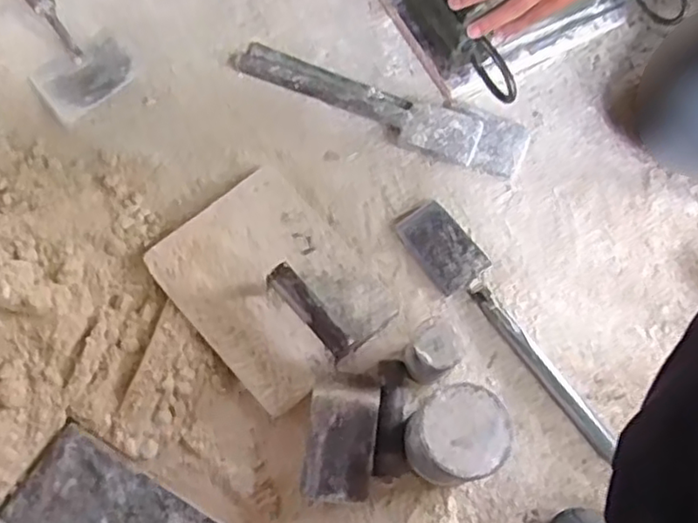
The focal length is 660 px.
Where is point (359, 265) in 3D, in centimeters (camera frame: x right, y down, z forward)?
(1.0, 0.4, 67.2)

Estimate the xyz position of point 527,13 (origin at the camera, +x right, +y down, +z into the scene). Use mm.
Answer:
(171, -238, 634)

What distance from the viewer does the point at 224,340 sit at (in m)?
0.626

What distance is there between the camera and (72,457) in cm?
58.2

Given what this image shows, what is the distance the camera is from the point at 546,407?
0.631m

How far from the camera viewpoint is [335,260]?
26.17 inches

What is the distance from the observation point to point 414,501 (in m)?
0.600

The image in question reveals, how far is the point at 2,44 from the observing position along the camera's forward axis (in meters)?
0.729

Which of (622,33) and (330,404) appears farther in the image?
(622,33)

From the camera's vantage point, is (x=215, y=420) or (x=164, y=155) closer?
(x=215, y=420)

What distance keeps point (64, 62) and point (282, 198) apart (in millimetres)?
287

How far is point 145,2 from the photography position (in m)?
0.769

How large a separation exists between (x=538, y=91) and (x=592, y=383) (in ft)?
1.063

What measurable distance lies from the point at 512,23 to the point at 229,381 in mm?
440

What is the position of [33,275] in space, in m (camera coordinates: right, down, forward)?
(-0.288, 0.013, 0.603)

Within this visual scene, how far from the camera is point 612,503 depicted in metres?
0.296

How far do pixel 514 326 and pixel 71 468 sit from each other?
0.425 metres

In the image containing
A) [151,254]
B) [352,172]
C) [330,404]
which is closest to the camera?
[330,404]

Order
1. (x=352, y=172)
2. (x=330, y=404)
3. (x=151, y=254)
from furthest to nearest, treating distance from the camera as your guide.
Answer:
(x=352, y=172), (x=151, y=254), (x=330, y=404)

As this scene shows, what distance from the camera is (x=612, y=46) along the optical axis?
0.764m

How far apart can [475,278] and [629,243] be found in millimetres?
168

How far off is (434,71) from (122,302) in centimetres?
40.9

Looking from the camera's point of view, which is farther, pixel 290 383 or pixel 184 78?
pixel 184 78
